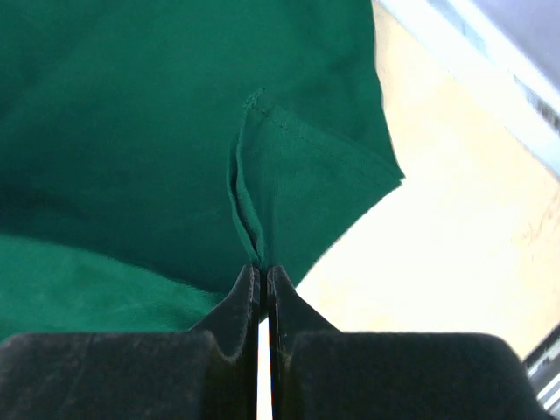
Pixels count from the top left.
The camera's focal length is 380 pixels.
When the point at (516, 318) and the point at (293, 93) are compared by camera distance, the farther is the point at (516, 318).
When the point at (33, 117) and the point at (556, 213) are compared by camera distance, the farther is the point at (556, 213).
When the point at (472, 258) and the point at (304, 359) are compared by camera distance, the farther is the point at (472, 258).
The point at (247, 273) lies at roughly five inches from the camera.
